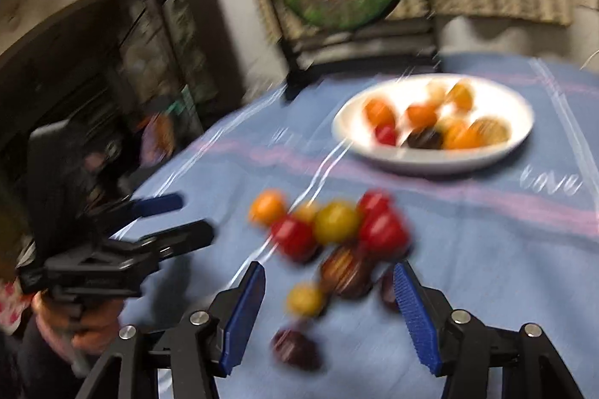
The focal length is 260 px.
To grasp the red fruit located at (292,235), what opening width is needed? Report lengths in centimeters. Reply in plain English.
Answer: Edge to edge, the red fruit located at (292,235) spans 3.0 cm.
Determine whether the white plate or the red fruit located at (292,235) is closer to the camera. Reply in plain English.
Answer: When the white plate and the red fruit located at (292,235) are compared by distance to the camera, the closer is the red fruit.
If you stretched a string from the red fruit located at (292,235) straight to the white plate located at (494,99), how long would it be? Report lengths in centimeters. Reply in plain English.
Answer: A straight line from the red fruit located at (292,235) to the white plate located at (494,99) would be 32.7 cm long.
